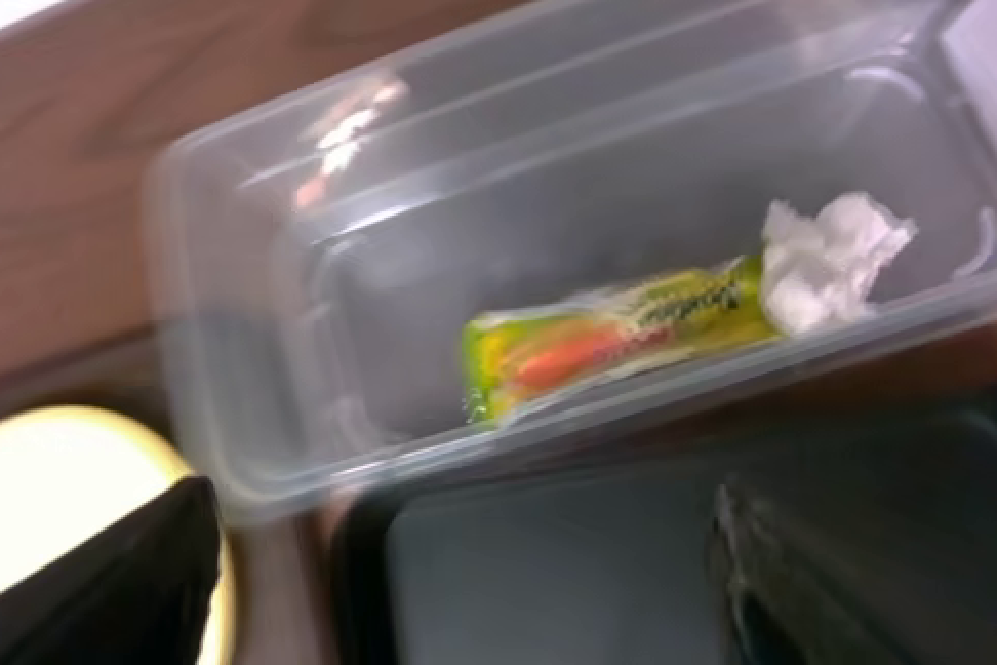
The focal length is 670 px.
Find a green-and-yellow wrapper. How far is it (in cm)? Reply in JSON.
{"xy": [546, 349], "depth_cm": 26.0}
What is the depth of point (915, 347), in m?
0.265
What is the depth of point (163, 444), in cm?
30.7
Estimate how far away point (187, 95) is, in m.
0.370
